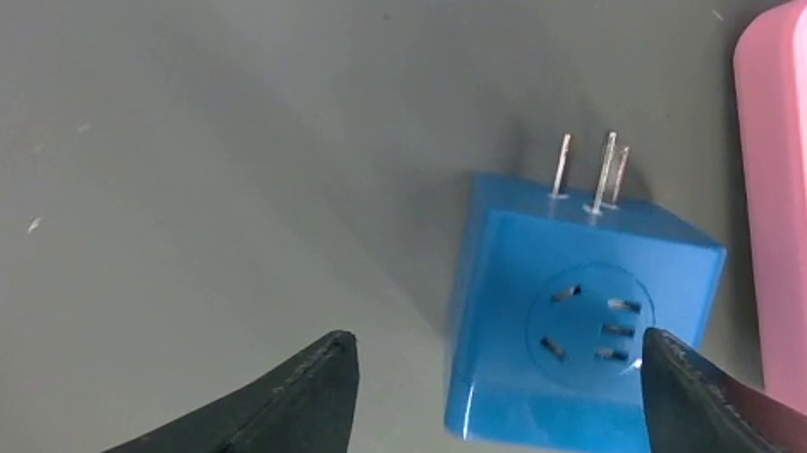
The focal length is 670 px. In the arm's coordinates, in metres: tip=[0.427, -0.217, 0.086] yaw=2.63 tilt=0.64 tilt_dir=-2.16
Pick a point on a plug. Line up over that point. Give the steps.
Plug: pixel (565, 270)
Going straight down, the gripper lands at: (495, 336)
Error right in the image ~ 0.017 m
Error up in the image ~ 0.015 m
Image right, in the arm's axes = (cos(yaw), sin(yaw)) = (cos(2.63), sin(2.63)) = (-0.872, 0.490)
Image up, in the arm's axes = (-sin(yaw), cos(yaw)) = (-0.490, -0.872)
Move = error right * image right + error up * image up = 0.017 * (-0.872, 0.490) + 0.015 * (-0.490, -0.872) = (-0.022, -0.005) m
Target = tip + move = (0.427, -0.217) + (-0.022, -0.005) = (0.405, -0.222) m
Distance to move = sqrt((-0.022)**2 + (-0.005)**2) = 0.023 m
Lined up to begin with (within 0.02 m)? 0.023 >= 0.02, so no
